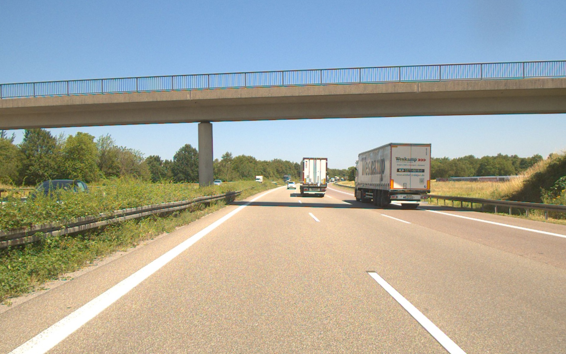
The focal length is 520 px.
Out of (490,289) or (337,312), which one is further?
(490,289)

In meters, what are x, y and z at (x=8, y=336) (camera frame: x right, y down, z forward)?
(-2.67, 1.47, 5.05)

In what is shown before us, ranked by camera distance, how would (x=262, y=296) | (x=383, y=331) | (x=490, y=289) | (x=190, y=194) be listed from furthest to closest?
1. (x=190, y=194)
2. (x=490, y=289)
3. (x=262, y=296)
4. (x=383, y=331)

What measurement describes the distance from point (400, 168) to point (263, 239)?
19.2 meters

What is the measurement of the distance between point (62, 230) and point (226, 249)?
3.44 m

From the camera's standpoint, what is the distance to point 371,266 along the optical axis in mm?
9580

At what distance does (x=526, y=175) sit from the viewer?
125ft

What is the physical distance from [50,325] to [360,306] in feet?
11.6

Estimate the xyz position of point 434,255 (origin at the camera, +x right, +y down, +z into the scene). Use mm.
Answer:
(3343, 1638, 11398)

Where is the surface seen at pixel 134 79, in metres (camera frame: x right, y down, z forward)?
(-9.67, -6.01, 33.85)

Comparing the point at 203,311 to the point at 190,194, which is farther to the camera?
the point at 190,194

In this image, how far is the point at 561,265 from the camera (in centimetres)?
1004

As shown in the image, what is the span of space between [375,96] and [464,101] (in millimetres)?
5692

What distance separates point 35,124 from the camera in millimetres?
36854

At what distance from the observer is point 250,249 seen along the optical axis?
1174cm

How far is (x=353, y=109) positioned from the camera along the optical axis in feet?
111

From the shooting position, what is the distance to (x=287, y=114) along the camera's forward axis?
34.4m

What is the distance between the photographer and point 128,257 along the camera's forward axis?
33.9 feet

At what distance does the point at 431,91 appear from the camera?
3098cm

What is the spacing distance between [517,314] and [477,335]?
3.95ft

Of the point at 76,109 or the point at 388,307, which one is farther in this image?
the point at 76,109

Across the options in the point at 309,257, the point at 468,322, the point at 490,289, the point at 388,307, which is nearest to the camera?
the point at 468,322

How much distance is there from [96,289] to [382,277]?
440cm
